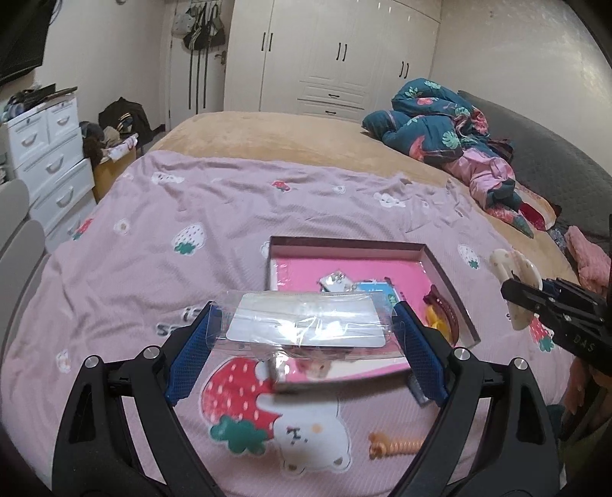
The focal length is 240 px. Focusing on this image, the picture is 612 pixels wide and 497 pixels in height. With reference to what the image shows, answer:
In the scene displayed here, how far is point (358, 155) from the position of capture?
0.916 meters

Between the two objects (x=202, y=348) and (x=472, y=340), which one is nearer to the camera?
(x=202, y=348)

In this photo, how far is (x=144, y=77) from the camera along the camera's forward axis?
5.494ft

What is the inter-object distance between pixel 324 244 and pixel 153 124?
3.114 metres

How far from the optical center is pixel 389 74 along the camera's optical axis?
6.877 feet

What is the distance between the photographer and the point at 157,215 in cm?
39.4

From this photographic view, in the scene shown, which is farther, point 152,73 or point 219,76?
point 219,76

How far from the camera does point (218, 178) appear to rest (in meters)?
0.536

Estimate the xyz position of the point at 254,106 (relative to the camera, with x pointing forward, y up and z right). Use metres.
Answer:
(2.185, 1.479, -0.548)

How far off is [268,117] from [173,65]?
2209mm

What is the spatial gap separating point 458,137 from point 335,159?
0.773 meters

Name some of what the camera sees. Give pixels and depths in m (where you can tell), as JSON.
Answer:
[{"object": "orange spiral hair tie", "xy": [394, 445]}, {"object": "clear plastic packet", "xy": [306, 329]}, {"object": "pink strawberry sheet", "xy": [191, 199], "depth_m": 0.452}, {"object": "open shallow box", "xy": [346, 244], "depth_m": 0.398}, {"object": "dark red hair clip", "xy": [446, 310], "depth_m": 0.317}]

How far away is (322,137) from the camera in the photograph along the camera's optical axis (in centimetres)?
107.0

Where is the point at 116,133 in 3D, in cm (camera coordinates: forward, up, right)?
(109.7, 75.6, -130.0)

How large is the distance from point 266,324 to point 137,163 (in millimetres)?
698

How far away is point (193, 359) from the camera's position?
0.254 feet

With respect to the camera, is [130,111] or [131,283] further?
[130,111]

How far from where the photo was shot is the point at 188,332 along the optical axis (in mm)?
81
